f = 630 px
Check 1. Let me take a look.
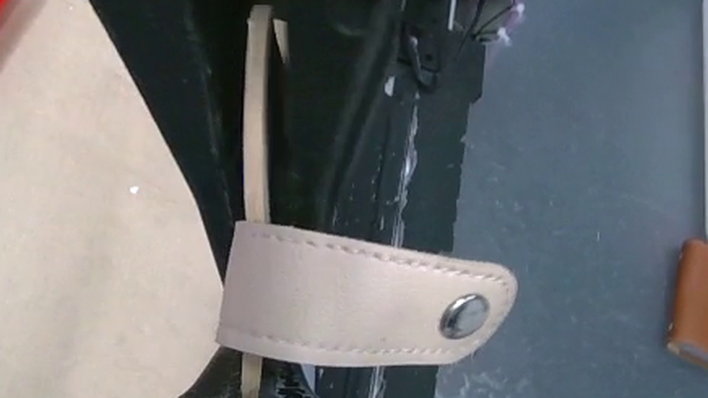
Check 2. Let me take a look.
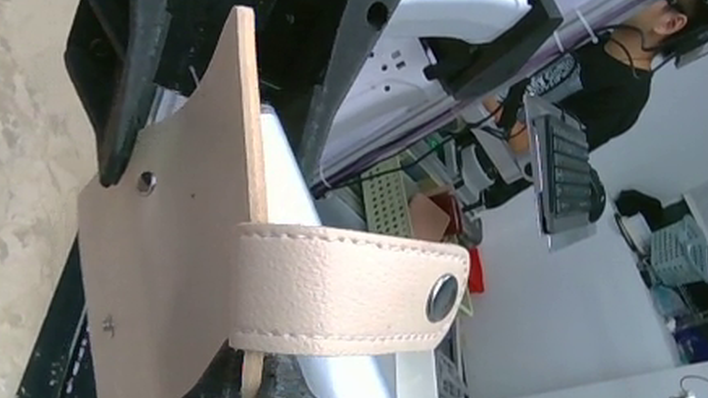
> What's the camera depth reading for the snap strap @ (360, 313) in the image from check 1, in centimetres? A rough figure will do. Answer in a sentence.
The camera sees the snap strap @ (360, 313) in the image from check 1 at a depth of 10 centimetres.
